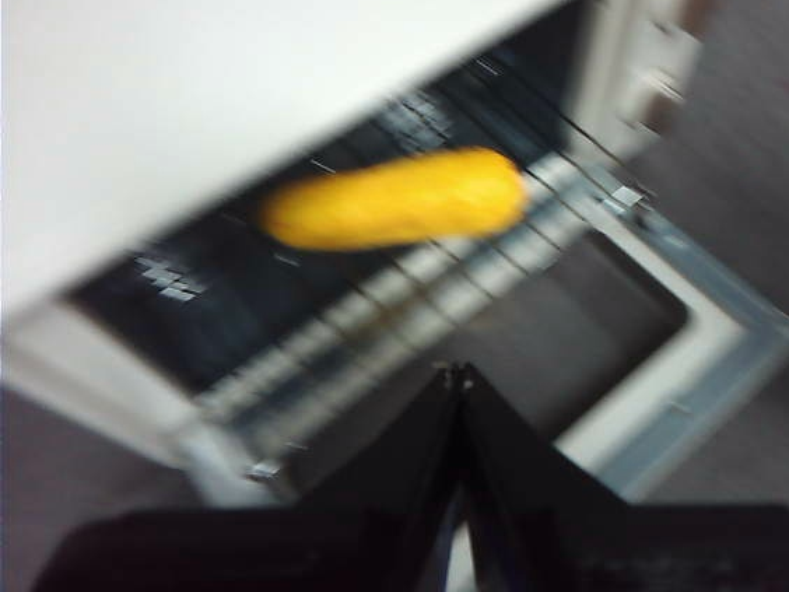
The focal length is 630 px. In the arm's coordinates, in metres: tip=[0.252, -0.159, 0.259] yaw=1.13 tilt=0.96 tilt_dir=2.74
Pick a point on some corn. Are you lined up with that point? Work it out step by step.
Corn: at (465, 192)
Going straight down, the gripper lands at: (492, 586)
Error right in the image ≈ -0.003 m
Error up in the image ≈ 0.126 m
Image right, in the arm's axes = (cos(yaw), sin(yaw)) = (cos(1.13), sin(1.13)) = (0.427, 0.904)
Image up, in the arm's axes = (-sin(yaw), cos(yaw)) = (-0.904, 0.427)
Move = error right * image right + error up * image up = -0.003 * (0.427, 0.904) + 0.126 * (-0.904, 0.427) = (-0.115, 0.051) m
New position = tip + move = (0.252, -0.159) + (-0.115, 0.051) = (0.137, -0.108) m
Distance to move = sqrt((-0.115)^2 + 0.051^2) = 0.126 m
Lined up (within 0.02 m)? 0.126 >= 0.02, so no
